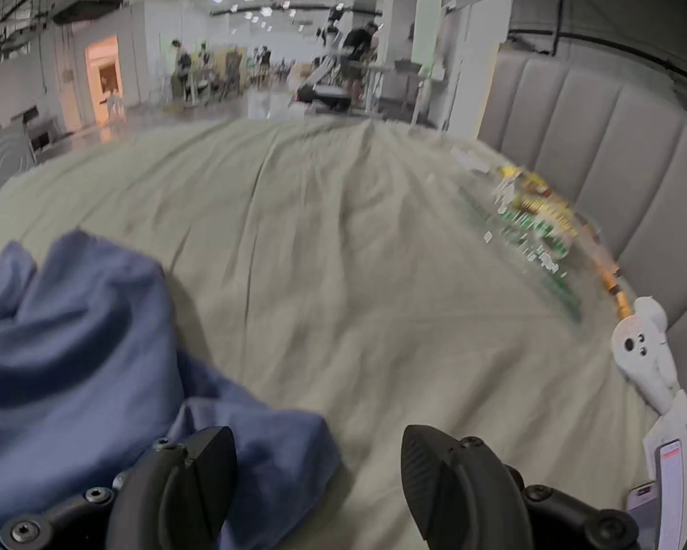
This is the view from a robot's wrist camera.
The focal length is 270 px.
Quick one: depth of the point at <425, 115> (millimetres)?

3533mm.

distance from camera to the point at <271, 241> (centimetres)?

25.3cm.

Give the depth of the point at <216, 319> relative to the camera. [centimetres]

18.1cm.

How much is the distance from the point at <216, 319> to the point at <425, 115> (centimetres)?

432.2cm.

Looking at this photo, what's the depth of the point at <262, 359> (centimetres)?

16.3cm.

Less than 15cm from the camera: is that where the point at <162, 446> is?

Yes.

